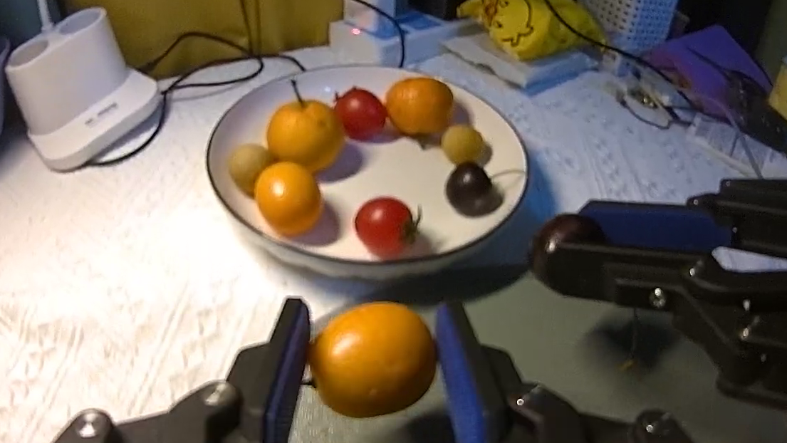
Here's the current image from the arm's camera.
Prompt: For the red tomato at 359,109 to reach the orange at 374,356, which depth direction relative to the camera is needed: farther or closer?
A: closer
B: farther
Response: A: closer

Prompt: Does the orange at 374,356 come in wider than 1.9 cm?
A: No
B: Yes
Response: B: Yes

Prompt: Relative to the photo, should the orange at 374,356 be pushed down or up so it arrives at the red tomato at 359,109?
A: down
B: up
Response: B: up

